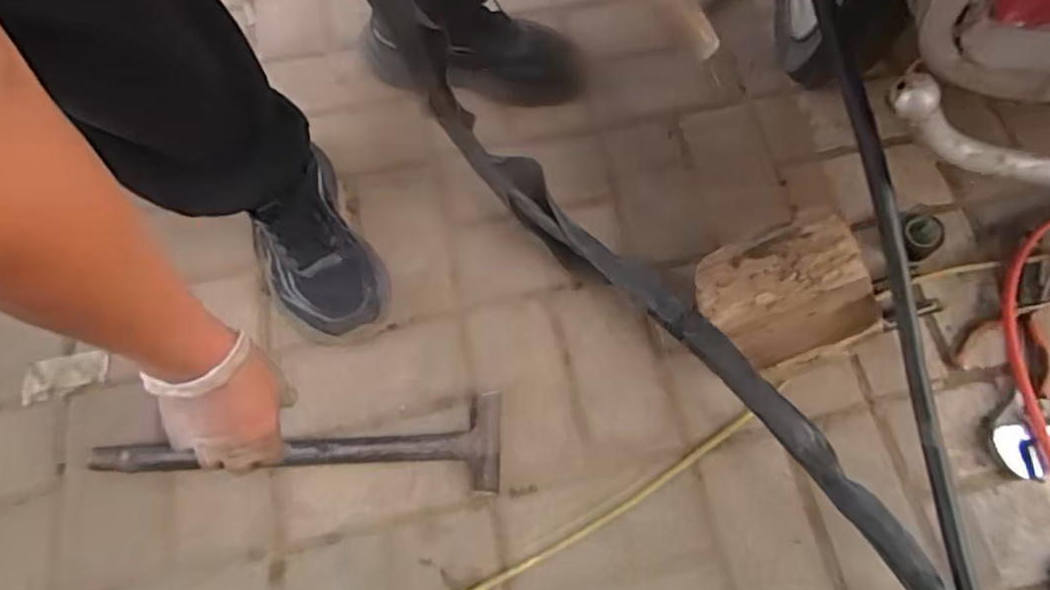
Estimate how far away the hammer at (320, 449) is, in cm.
58.8
